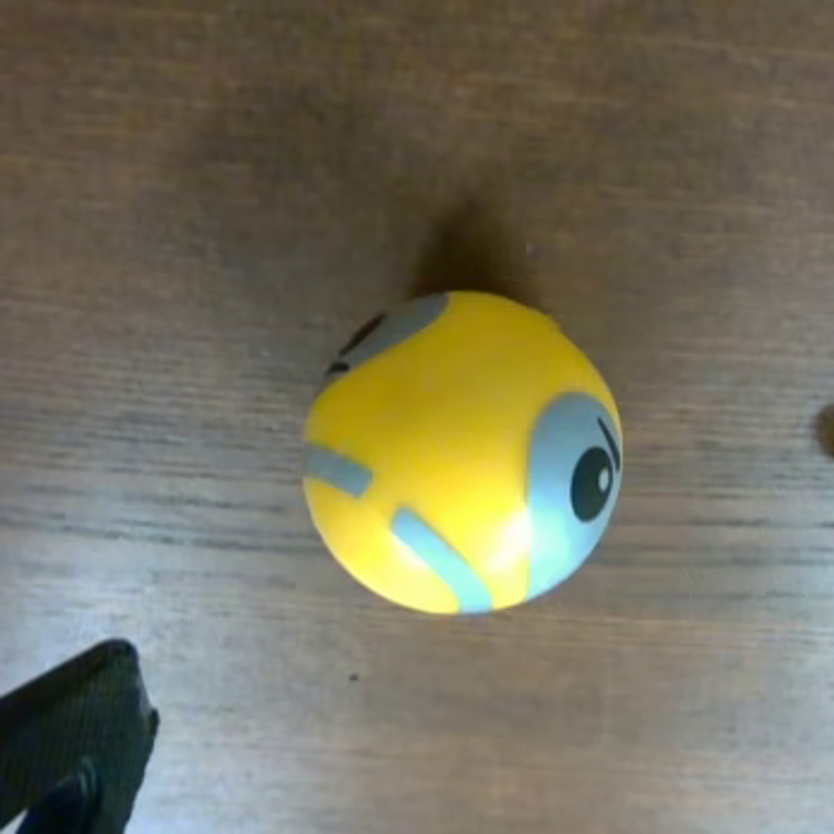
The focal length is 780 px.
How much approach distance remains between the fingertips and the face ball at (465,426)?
3.5 cm.
